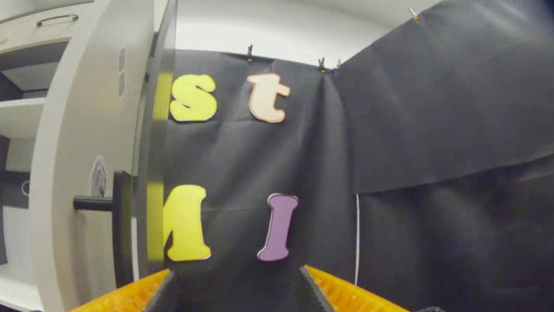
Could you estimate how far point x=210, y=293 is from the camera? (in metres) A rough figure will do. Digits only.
0.69
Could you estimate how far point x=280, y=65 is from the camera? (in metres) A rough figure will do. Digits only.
1.00
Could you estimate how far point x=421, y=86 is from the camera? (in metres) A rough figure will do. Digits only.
0.66
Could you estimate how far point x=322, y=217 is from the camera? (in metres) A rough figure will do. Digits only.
0.85
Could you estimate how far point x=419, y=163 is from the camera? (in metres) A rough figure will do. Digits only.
0.66
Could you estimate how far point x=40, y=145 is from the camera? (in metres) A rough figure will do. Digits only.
0.08
